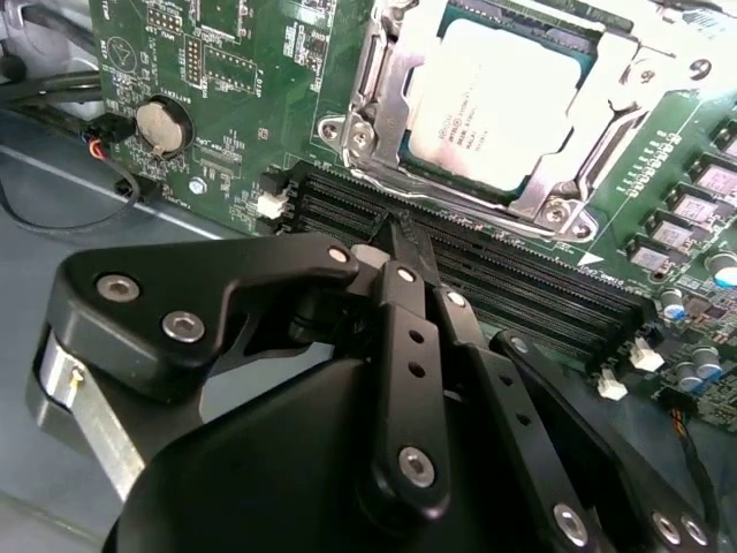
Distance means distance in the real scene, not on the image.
Input: Say how far pixel [590, 44] is from pixel [615, 378].
Output: 122 millimeters
Input: Depth to pixel [659, 477], please.
Output: 92 millimeters
Input: Of pixel [682, 288] and pixel [590, 44], which is a longer way from the camera?
Output: pixel [682, 288]
Input: Please compare pixel [601, 184] and pixel [107, 72] and say which is nearer to the camera.
Output: pixel [601, 184]
Input: camera to pixel [667, 187] distance pls
Output: 141 millimeters
Input: camera to pixel [615, 378] distance pls
Output: 176 millimeters
Input: What's the 3D distance pixel [601, 184] to pixel [107, 72]?
Output: 187 millimeters
